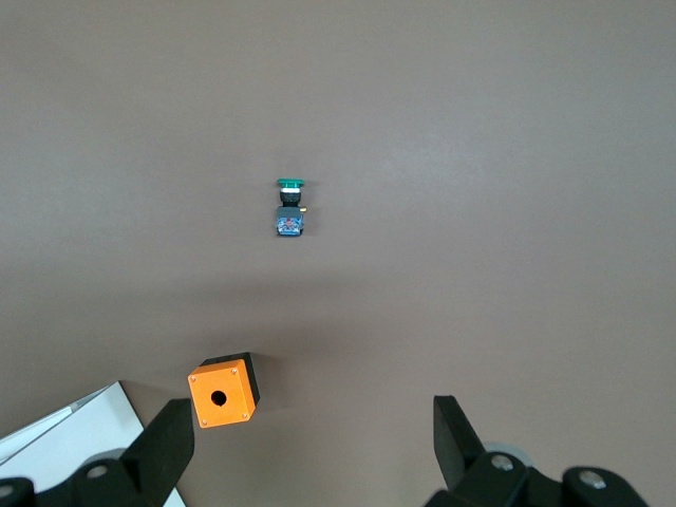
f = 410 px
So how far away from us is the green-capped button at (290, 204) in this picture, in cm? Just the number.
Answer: 57.1
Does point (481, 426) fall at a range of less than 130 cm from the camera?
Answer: Yes
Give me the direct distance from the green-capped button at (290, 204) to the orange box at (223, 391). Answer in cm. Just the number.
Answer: 27.3
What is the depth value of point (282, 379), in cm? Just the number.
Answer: 61.8
